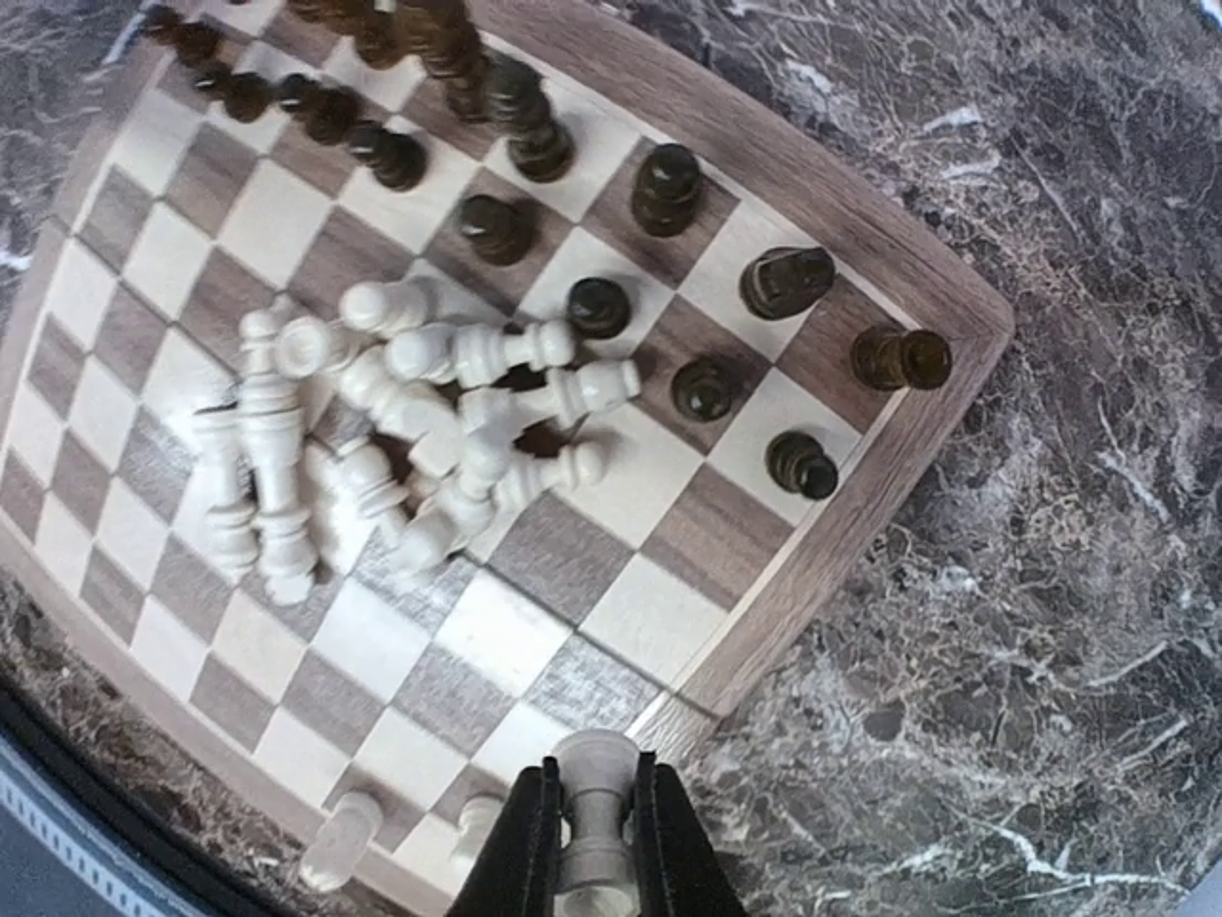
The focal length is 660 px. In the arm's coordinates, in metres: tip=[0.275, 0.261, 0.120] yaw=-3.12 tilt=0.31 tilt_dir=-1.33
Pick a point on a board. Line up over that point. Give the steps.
Board: pixel (631, 602)
Spot straight below the gripper: (617, 609)
Error right in the image ≈ 0.004 m
Error up in the image ≈ 0.002 m
Image right, in the arm's axes = (cos(yaw), sin(yaw)) = (cos(-3.12), sin(-3.12)) = (-1.000, -0.022)
Image up, in the arm's axes = (-sin(yaw), cos(yaw)) = (0.022, -1.000)
Move = error right × image right + error up × image up = 0.004 × (-1.000, -0.022) + 0.002 × (0.022, -1.000) = (-0.004, -0.002) m
New position = tip + move = (0.275, 0.261) + (-0.004, -0.002) = (0.271, 0.259) m
Length of the move = √((-0.004)² + (-0.002)²) = 0.004 m
Already lined up (within 0.02 m)? 0.004 < 0.02, so yes
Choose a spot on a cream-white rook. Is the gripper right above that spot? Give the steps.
Cream-white rook: pixel (231, 514)
Spot straight below the gripper: (617, 609)
Error right in the image ≈ -0.106 m
Error up in the image ≈ 0.026 m
Image right, in the arm's axes = (cos(yaw), sin(yaw)) = (cos(-3.12), sin(-3.12)) = (-1.000, -0.022)
Image up, in the arm's axes = (-sin(yaw), cos(yaw)) = (0.022, -1.000)
Move = error right × image right + error up × image up = -0.106 × (-1.000, -0.022) + 0.026 × (0.022, -1.000) = (0.107, -0.024) m
New position = tip + move = (0.275, 0.261) + (0.107, -0.024) = (0.382, 0.237) m
Length of the move = √(0.107² + (-0.024)²) = 0.110 m
Lined up (within 0.02 m)? 0.110 ≥ 0.02, so no
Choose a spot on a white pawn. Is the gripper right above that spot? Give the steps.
White pawn: pixel (579, 467)
Spot straight below the gripper: (617, 609)
Error right in the image ≈ -0.008 m
Error up in the image ≈ 0.040 m
Image right, in the arm's axes = (cos(yaw), sin(yaw)) = (cos(-3.12), sin(-3.12)) = (-1.000, -0.022)
Image up, in the arm's axes = (-sin(yaw), cos(yaw)) = (0.022, -1.000)
Move = error right × image right + error up × image up = -0.008 × (-1.000, -0.022) + 0.040 × (0.022, -1.000) = (0.009, -0.040) m
New position = tip + move = (0.275, 0.261) + (0.009, -0.040) = (0.284, 0.221) m
Length of the move = √(0.009² + (-0.040)²) = 0.041 m
Lined up (within 0.02 m)? 0.041 ≥ 0.02, so no
